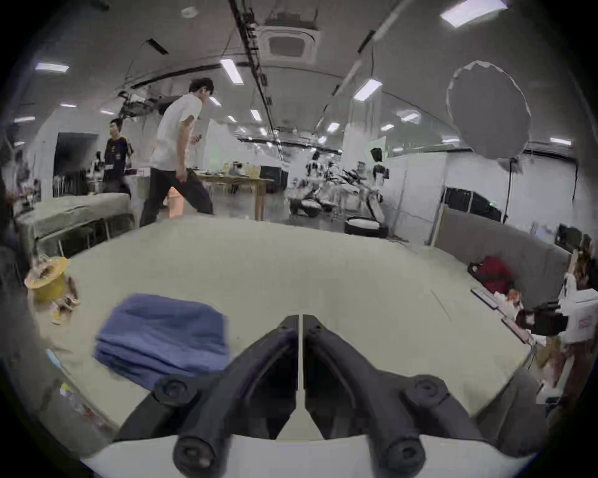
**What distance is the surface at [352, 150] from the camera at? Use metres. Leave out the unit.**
5.40

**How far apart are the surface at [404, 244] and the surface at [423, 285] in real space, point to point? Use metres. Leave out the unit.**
0.66

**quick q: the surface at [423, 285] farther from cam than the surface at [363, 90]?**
no

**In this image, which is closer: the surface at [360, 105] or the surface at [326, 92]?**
surface at [360, 105]

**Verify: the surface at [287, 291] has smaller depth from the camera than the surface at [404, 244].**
yes

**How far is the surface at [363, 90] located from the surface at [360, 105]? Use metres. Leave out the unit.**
2.12

